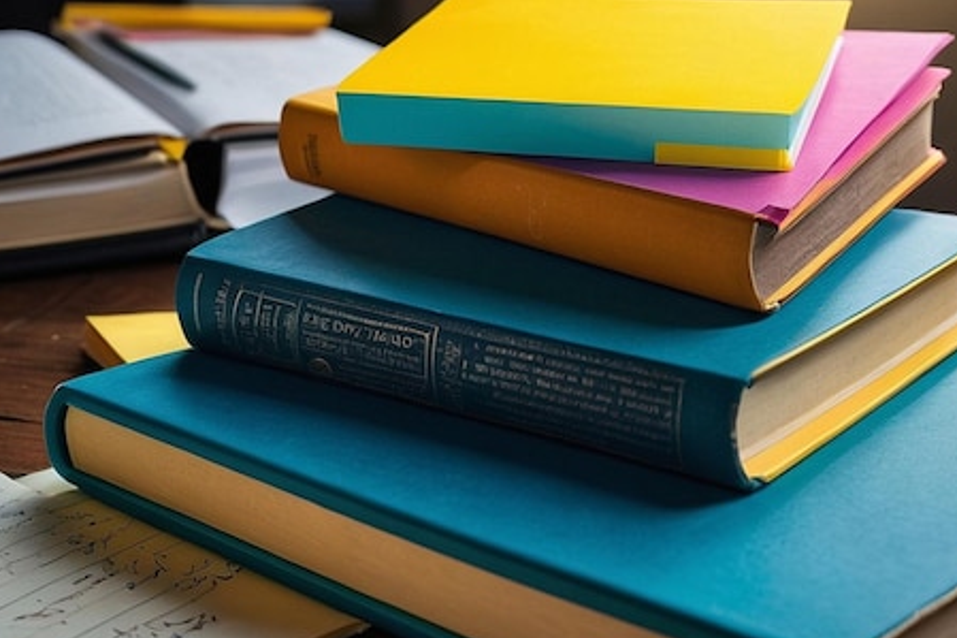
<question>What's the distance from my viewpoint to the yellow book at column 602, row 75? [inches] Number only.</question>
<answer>28.4</answer>
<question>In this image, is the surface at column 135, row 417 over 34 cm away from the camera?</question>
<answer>yes</answer>
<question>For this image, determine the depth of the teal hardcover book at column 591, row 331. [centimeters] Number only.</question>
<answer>64.7</answer>
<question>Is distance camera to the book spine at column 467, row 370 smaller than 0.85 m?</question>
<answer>yes</answer>
